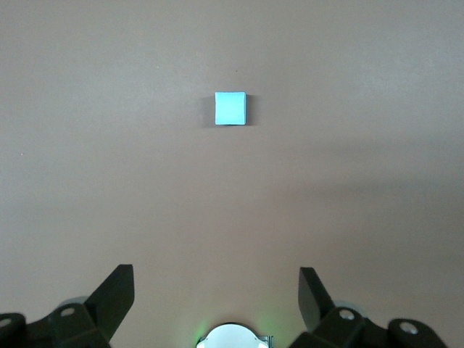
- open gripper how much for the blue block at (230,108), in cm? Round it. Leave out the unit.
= 6
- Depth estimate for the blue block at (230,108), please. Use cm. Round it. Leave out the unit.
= 55
